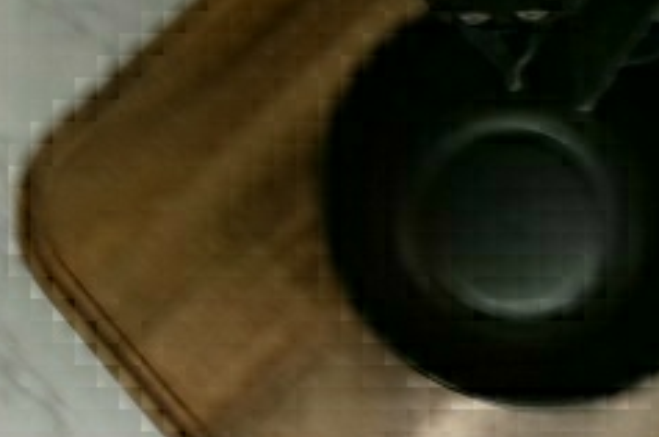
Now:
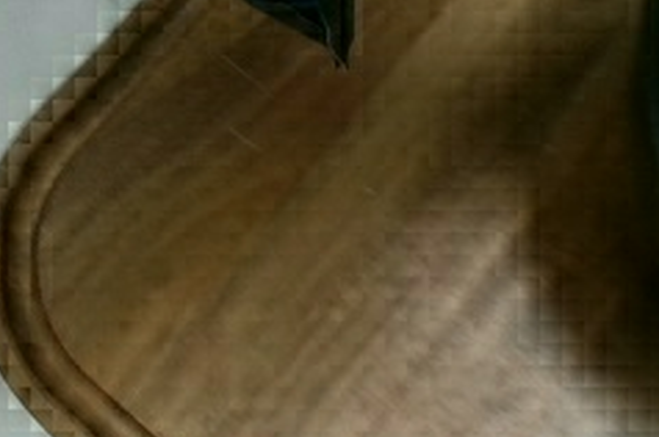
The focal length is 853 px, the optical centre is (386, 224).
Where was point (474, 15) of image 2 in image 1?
[305, 91]
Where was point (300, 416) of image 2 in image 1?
[172, 300]
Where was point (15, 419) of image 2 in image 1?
[29, 284]
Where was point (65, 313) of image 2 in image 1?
[58, 231]
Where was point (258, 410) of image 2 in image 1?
[150, 295]
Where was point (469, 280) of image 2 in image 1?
[274, 241]
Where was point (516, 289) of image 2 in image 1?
[299, 248]
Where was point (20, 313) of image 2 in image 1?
[36, 228]
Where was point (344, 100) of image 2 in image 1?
[224, 133]
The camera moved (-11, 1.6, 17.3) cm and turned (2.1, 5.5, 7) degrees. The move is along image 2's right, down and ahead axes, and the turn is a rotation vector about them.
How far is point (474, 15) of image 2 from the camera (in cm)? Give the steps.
Match in image 1: (305, 91)
Lens distortion: small
With the camera's turn undone = (305, 91) rotated by (-2.1, -5.5, -7) degrees = (208, 137)
Disparity in x = 208 - 474 = -266 px
Pixels from centre = 208 - 386 = -178 px
Depth = (focal length * move right - pixels from centre * move ahead) / disparity = (853 * (-11) - (-178) * 17.3) / (-266) = (-9383 - (-3079.4)) / (-266) = -6303.6 / (-266) = 23.7 cm
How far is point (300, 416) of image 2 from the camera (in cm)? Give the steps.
Match in image 1: (172, 300)
Lens distortion: small
With the camera's turn undone = (172, 300) rotated by (-2.1, -5.5, -7) degrees = (95, 366)
Disparity in x = 95 - 300 = -205 px
Pixels from centre = 95 - 386 = -291 px
Depth = (focal length * move right - pixels from centre * move ahead) / disparity = (853 * (-11) - (-291) * 17.3) / (-205) = (-9383 - (-5034.3)) / (-205) = -4348.7 / (-205) = 21.2 cm
